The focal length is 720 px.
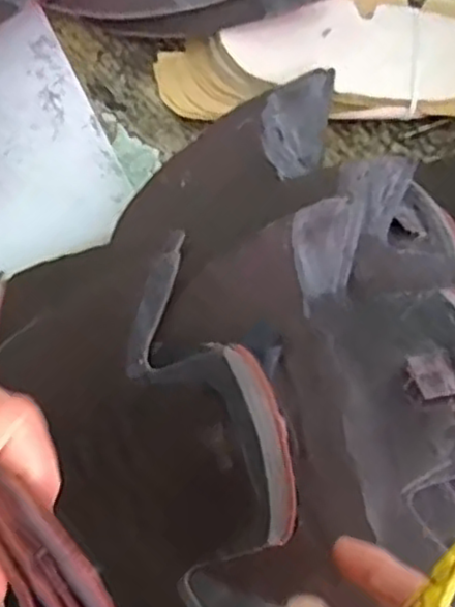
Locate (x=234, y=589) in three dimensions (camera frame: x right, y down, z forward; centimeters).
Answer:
(0.3, 12.8, 31.1)

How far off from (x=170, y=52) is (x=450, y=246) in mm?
208

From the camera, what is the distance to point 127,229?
14.75 inches

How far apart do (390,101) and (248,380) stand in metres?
0.216

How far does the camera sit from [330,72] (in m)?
0.436

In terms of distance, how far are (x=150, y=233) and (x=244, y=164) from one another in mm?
69

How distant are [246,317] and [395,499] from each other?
0.346ft

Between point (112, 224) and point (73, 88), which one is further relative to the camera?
point (73, 88)

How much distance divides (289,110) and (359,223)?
92 millimetres

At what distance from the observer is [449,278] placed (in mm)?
361

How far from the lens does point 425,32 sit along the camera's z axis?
17.90 inches

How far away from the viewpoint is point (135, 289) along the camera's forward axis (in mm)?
347

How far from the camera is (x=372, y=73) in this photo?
1.447 feet

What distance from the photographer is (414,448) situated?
317mm

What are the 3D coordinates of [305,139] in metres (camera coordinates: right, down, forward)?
(0.041, -0.088, 0.420)

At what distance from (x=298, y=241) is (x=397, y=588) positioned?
6.74 inches

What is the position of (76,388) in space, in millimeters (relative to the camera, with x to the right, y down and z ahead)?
(-71, 40, 328)

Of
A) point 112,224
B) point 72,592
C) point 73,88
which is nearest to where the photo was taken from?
point 72,592

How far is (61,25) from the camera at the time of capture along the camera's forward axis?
1.547 feet

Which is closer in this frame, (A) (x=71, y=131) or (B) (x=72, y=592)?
(B) (x=72, y=592)

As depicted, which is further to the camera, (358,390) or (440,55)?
(440,55)

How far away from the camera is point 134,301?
34.3 cm

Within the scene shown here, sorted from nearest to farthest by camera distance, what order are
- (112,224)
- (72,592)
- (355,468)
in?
(72,592) < (355,468) < (112,224)
